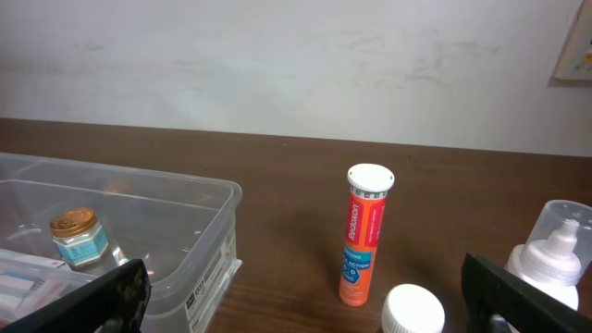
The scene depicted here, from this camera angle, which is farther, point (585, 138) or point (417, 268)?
point (585, 138)

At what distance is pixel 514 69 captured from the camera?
49.8 centimetres

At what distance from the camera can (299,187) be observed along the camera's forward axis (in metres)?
0.459

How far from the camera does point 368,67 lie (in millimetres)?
536

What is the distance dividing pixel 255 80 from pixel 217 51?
89 millimetres

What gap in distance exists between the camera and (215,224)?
23.8cm

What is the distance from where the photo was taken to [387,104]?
1.843 ft

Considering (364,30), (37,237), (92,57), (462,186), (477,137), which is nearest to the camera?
(37,237)

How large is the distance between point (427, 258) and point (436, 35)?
1.212 feet

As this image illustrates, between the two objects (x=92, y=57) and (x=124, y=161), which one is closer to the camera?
(x=124, y=161)

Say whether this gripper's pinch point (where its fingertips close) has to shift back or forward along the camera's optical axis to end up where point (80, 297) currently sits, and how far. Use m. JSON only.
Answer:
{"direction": "back", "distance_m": 0.030}

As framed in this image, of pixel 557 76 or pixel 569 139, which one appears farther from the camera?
pixel 569 139

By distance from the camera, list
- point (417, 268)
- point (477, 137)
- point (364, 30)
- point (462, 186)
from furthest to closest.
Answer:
point (477, 137), point (364, 30), point (462, 186), point (417, 268)

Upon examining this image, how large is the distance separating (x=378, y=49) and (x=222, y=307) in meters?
0.465

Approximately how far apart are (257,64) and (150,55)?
22.1 cm

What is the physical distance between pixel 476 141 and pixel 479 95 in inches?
3.47

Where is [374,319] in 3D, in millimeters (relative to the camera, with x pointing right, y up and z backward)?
(72, -138, -267)

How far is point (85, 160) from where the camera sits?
53.2cm

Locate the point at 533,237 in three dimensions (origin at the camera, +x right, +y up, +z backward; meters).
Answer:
(0.157, -0.047, -0.194)

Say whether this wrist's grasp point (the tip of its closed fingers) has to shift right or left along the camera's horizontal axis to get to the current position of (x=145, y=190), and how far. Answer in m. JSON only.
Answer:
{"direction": "left", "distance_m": 0.153}

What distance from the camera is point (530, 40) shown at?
0.476m

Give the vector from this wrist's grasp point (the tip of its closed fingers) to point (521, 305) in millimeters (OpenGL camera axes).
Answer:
(49, 5, 32)

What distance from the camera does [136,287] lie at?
0.261ft

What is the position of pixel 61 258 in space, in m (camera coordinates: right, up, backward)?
(-0.257, -0.103, -0.329)

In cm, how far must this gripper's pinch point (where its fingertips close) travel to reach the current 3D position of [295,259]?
24.6

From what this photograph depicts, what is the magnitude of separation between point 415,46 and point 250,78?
30.3 centimetres

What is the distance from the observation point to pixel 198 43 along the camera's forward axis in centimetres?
56.6
